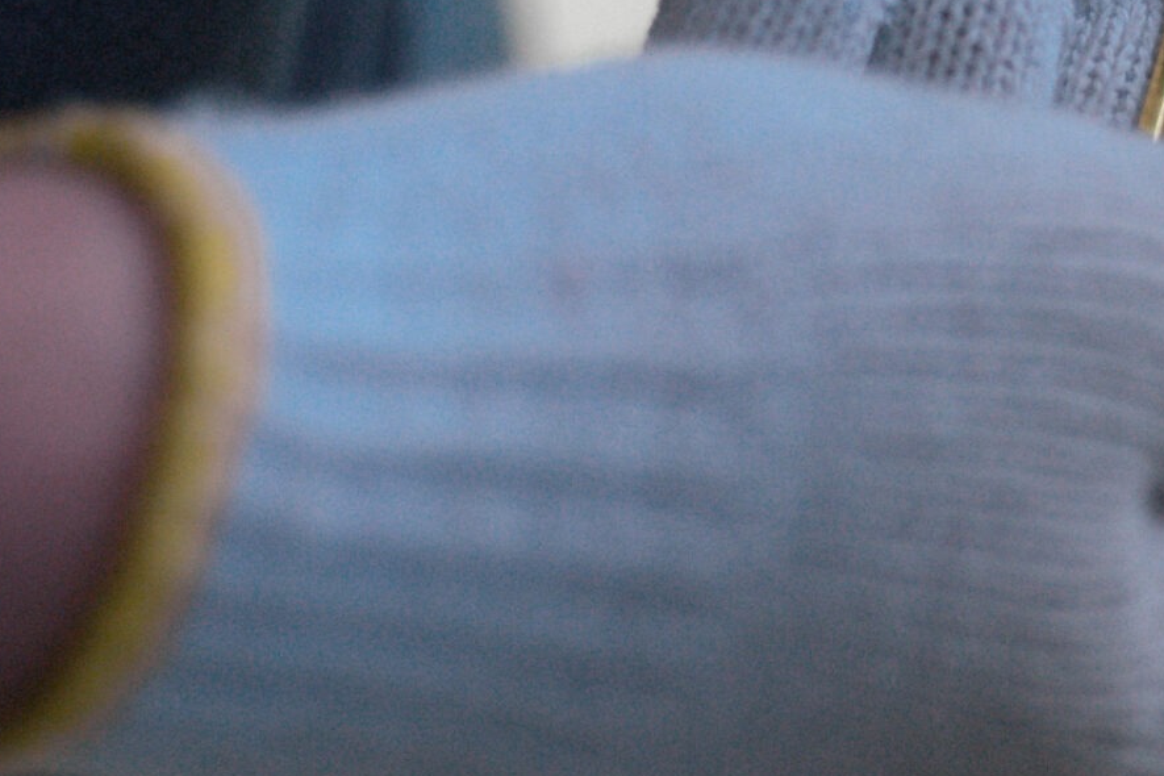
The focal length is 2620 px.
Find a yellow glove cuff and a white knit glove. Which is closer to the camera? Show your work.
Yellow glove cuff: pixel (178, 414), depth: about 31.6 cm
White knit glove: pixel (776, 450), depth: about 35.3 cm
Comparison: 31.6 < 35.3
Answer: yellow glove cuff
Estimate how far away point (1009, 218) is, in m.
0.38
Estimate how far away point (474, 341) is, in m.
0.34
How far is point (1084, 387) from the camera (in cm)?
38.2
